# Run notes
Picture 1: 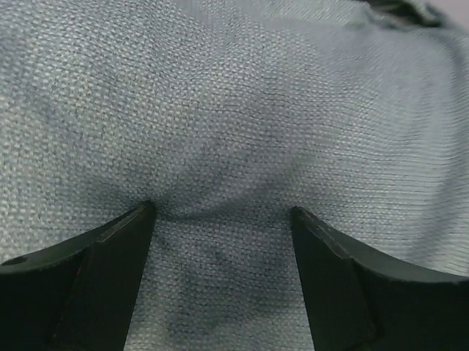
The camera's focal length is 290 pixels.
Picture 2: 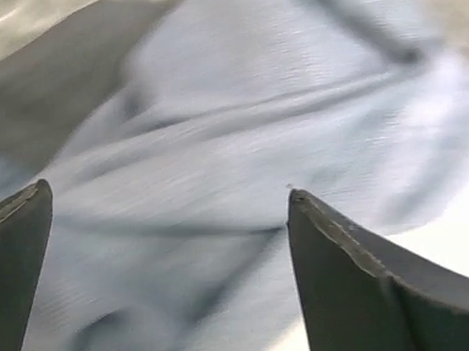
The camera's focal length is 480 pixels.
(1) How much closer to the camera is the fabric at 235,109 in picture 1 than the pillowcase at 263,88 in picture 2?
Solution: 117 mm
